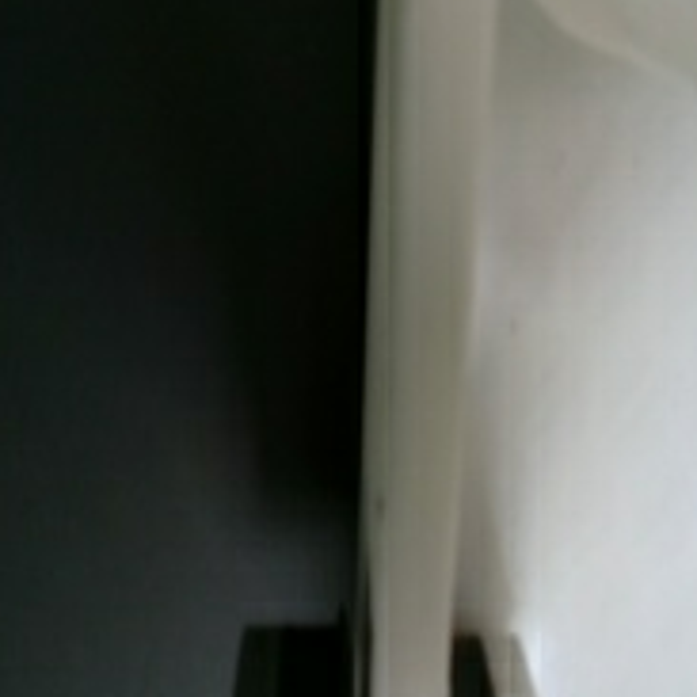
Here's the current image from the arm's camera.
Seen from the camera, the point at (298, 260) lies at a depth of 8.8 centimeters.
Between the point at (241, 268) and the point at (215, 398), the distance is 1.3 centimeters.
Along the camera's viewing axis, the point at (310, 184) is 8.6 centimeters out.
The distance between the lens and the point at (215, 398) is 9.2 centimeters.
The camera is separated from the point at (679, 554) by 9.9 centimeters.
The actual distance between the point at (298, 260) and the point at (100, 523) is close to 4.0 centimeters.
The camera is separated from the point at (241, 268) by 8.8 centimeters.
